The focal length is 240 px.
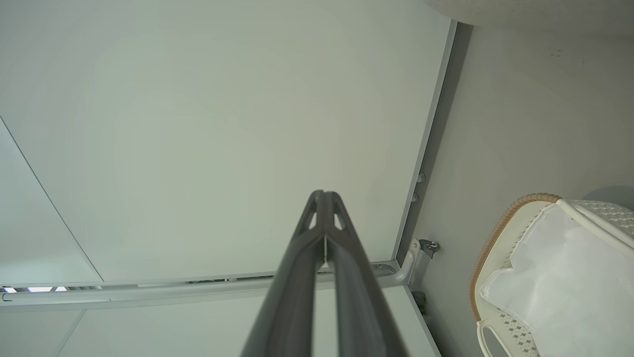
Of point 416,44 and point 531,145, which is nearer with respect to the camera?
point 531,145

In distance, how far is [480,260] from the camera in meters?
0.456

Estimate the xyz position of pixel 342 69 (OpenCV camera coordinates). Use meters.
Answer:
(0.064, -0.333, 0.641)

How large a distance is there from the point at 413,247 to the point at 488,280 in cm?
41.5

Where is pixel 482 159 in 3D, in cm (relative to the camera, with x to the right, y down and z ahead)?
(44.1, -9.4, 63.8)

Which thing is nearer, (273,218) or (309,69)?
(309,69)

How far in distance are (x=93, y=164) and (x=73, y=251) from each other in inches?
15.24

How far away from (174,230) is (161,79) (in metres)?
0.494

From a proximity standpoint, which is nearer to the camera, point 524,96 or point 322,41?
point 524,96

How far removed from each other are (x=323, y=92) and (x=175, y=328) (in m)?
0.898

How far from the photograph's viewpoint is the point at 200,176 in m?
0.747

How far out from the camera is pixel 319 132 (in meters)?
0.727

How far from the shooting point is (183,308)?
86.0 centimetres

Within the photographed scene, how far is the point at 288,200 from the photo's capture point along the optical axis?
2.762 feet

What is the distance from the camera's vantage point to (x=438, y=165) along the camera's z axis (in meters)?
0.843

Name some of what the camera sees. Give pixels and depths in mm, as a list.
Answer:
- basket (491,243): 429 mm

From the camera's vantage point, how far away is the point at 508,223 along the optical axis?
1.312ft

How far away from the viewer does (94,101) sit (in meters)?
0.592
